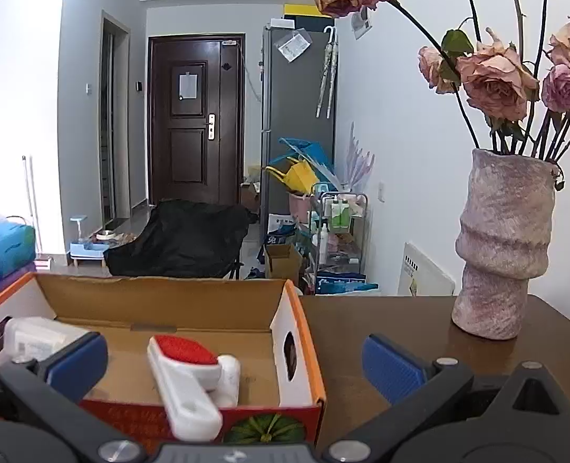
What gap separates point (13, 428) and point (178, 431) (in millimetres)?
147

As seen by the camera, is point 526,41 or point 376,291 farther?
point 376,291

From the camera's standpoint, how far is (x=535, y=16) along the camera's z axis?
2.057ft

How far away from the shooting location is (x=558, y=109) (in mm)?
336

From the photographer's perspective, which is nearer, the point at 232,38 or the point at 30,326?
the point at 30,326

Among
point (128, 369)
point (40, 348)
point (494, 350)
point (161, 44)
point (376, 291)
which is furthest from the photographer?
point (161, 44)

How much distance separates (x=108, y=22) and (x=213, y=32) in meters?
1.431

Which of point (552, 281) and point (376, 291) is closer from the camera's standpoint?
point (552, 281)

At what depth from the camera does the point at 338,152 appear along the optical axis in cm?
275.8

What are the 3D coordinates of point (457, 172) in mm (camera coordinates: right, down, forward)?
(527, -180, 1105)

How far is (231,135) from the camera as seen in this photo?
452.4 centimetres

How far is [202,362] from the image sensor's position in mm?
295

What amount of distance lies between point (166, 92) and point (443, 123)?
390.7 cm

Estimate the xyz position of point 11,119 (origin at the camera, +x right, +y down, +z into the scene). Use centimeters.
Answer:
(-192.4, -82.7, 222.6)

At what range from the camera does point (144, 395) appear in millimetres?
330

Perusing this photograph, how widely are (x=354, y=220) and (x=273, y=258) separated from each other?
1.905ft

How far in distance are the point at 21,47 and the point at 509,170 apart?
117.08 inches

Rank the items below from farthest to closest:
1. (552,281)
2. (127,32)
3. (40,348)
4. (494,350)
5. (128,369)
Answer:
(127,32), (552,281), (494,350), (128,369), (40,348)

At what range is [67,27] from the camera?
224.8 centimetres

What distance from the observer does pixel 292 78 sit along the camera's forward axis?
2814mm

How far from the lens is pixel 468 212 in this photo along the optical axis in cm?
47.4

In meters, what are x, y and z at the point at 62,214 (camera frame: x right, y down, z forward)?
(-1.569, -0.132, 2.469)

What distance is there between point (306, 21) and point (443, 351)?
2945 mm
